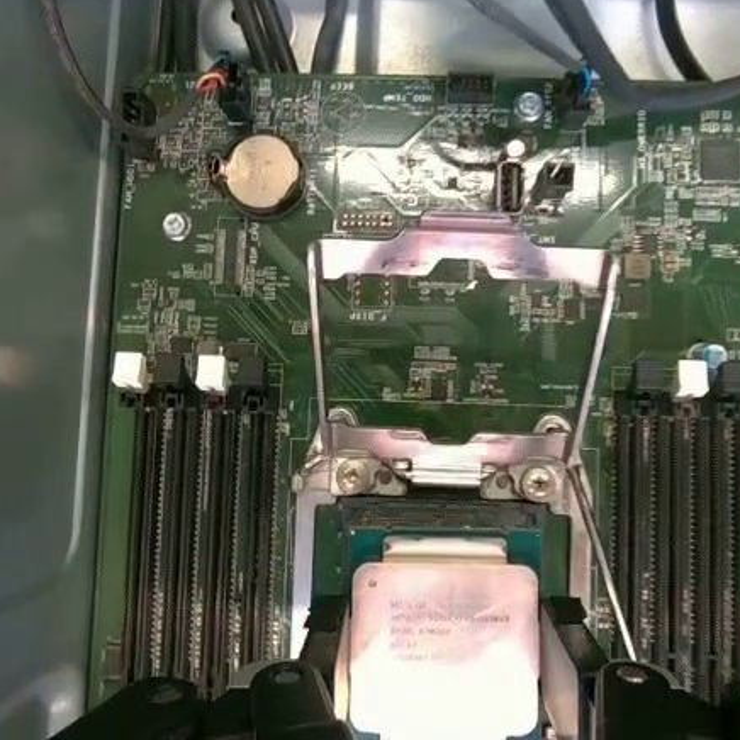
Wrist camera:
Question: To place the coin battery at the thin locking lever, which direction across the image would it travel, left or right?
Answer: right

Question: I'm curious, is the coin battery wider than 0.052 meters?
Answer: no

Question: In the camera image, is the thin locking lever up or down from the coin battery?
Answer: down

